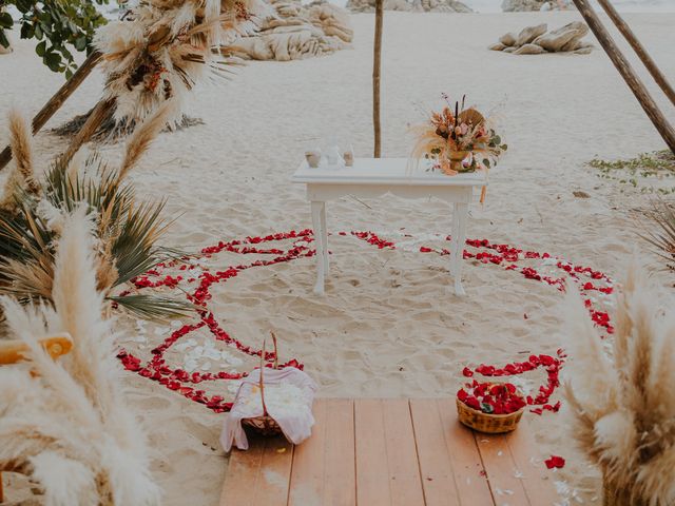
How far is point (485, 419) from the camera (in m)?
3.230
